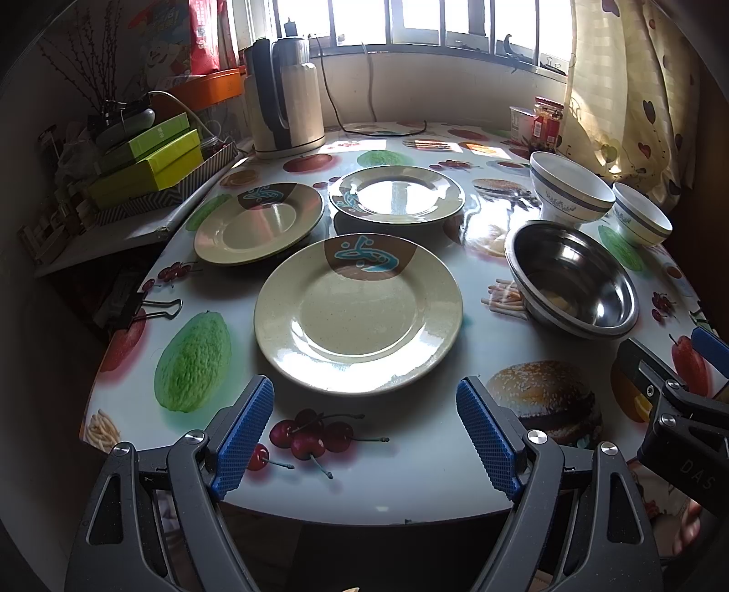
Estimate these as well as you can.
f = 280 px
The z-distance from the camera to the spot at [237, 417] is 8cm.
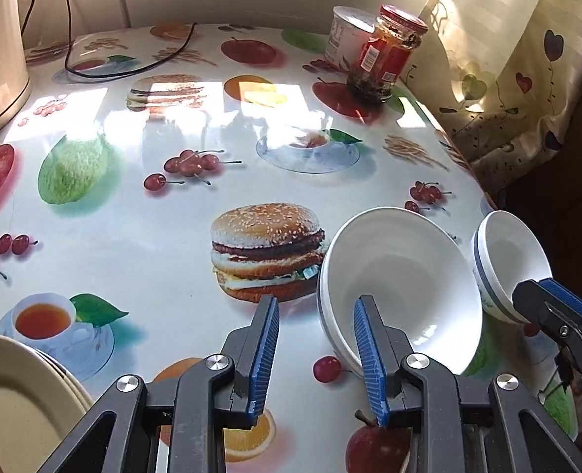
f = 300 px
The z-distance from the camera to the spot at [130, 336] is 17cm.
